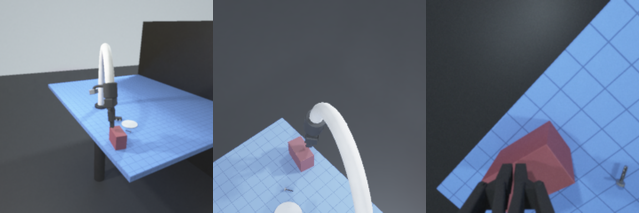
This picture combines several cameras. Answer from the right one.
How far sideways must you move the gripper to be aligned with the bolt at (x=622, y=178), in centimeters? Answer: Right: 15.2 centimeters
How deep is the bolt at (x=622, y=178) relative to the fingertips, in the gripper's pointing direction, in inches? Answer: 2.6 inches
